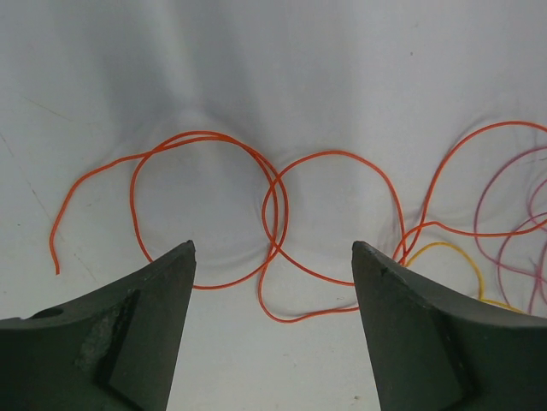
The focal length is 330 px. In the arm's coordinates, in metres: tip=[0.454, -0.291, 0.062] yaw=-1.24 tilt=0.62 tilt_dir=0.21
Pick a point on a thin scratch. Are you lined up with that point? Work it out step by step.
Thin scratch: pixel (27, 98)
Spot straight below the gripper: (266, 218)
Gap right in the image: about -0.117 m
Gap up in the image: about 0.066 m
Image right, in the arm's axes = (cos(yaw), sin(yaw)) = (cos(-1.24), sin(-1.24)) = (0.325, -0.946)
Image up, in the arm's axes = (-sin(yaw), cos(yaw)) = (0.946, 0.325)
Move = gap right * image right + gap up * image up = -0.117 * (0.325, -0.946) + 0.066 * (0.946, 0.325) = (0.024, 0.132) m
Goal = tip + move = (0.454, -0.291) + (0.024, 0.132) = (0.478, -0.159) m
Length of the move = sqrt(0.024^2 + 0.132^2) = 0.134 m
Lined up (within 0.02 m)? 0.134 >= 0.02, so no
